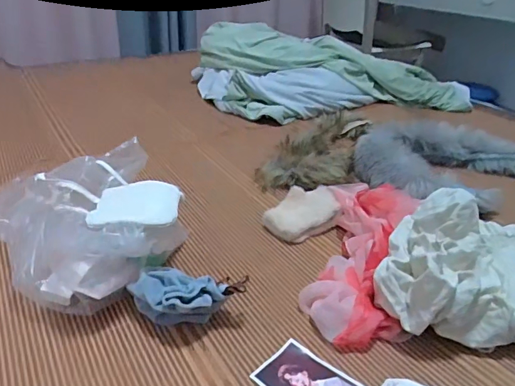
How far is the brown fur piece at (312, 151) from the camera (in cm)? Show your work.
Edge pixels: (256, 182), (370, 121)
Real span: about 28.6 cm
Span in pixels = sqrt((370 - 256)^2 + (182 - 121)^2) = 129 px
Focal length: about 450 px
Distance = focal length * real span / span in pixels = 450 * 28.6 / 129 = 99.8 cm
